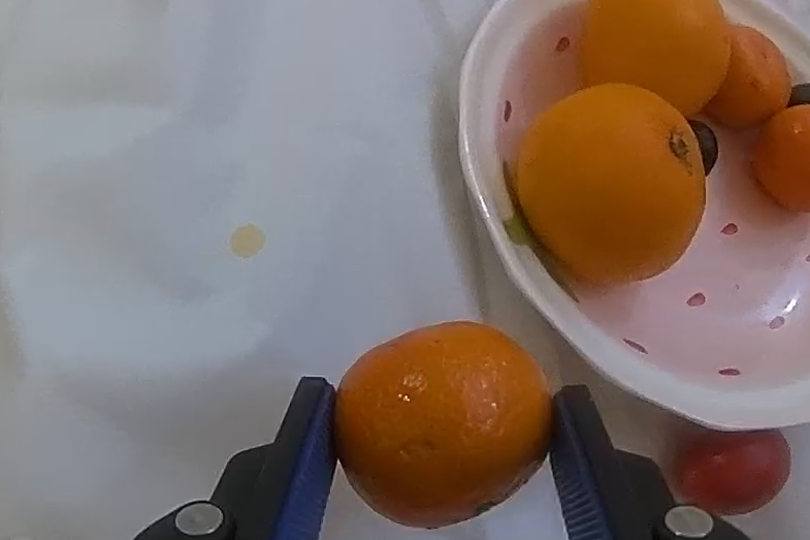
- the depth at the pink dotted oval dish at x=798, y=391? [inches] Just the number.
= 7.3
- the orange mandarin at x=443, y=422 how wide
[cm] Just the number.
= 4.0
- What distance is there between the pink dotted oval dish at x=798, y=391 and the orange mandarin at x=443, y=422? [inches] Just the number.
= 5.8
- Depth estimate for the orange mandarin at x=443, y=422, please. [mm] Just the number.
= 102
